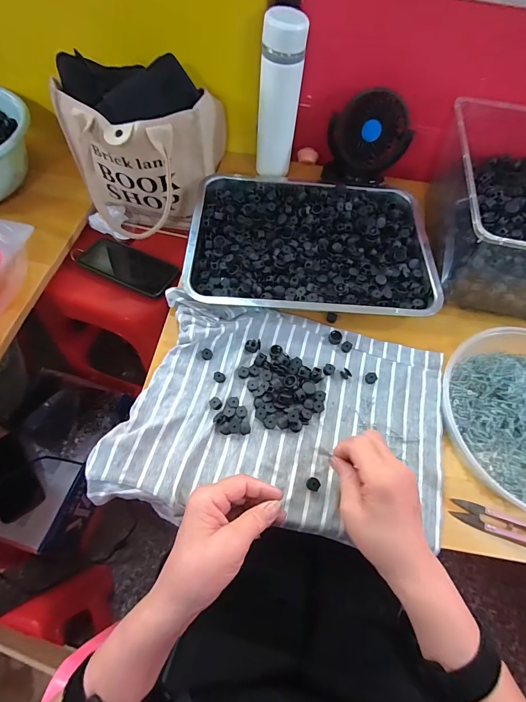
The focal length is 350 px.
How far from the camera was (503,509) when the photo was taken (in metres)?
0.380

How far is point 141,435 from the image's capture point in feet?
1.271

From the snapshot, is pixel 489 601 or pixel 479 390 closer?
pixel 479 390

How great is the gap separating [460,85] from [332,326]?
1.411 ft

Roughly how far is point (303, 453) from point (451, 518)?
0.168 meters

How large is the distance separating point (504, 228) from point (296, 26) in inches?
15.07

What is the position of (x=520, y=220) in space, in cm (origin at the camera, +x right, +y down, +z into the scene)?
(35.1, -17.8, 47.6)

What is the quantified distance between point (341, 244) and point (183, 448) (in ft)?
1.164

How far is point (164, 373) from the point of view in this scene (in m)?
0.425

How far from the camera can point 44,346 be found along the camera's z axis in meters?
0.827

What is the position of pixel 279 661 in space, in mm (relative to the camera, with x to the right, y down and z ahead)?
(17, 328, 368)

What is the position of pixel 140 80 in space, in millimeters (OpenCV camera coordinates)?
(-164, -361, 466)

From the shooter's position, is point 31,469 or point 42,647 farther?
point 31,469

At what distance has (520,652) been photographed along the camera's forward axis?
772 millimetres

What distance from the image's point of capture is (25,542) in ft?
2.085

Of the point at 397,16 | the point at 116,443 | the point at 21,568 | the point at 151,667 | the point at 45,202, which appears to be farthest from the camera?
the point at 21,568

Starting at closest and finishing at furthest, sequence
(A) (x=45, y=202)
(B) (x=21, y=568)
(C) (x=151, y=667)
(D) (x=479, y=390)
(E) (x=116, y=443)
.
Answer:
(C) (x=151, y=667) → (E) (x=116, y=443) → (D) (x=479, y=390) → (A) (x=45, y=202) → (B) (x=21, y=568)

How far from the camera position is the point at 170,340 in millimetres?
465

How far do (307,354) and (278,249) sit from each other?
0.165m

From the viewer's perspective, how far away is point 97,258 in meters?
0.628

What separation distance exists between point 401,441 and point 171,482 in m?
0.263

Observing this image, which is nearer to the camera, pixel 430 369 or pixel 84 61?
pixel 430 369

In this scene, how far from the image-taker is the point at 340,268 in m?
0.509
